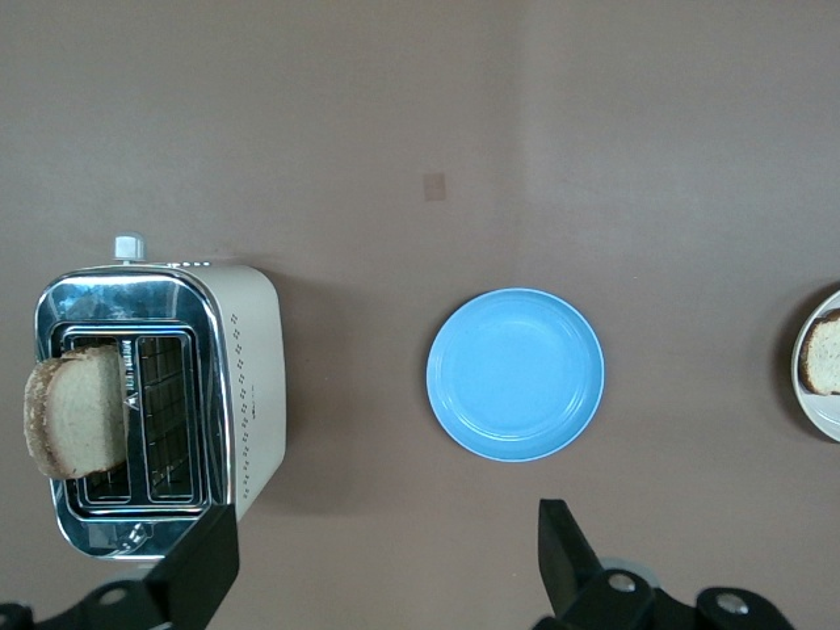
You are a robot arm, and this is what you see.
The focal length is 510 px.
find the forward offset of the slice at pixel (74,419) from the fingertips along the gripper's axis
About 21.6 centimeters.
Find the depth of the toaster.
I'd estimate 39.9 centimeters.
Can you see if the slice at pixel (74,419) is left of the fingertips? Answer yes or no.
yes
How far forward along the gripper's axis does the blue plate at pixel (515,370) sit relative to the gripper's fingertips?
Close to 41.6 centimeters.
Gripper-to-toaster alignment offset, please.
17.2 centimeters to the left and 3.5 centimeters up should do it.
What's the sideways correction so the jaws line up with the blue plate?
Probably 11.3 centimeters to the right.
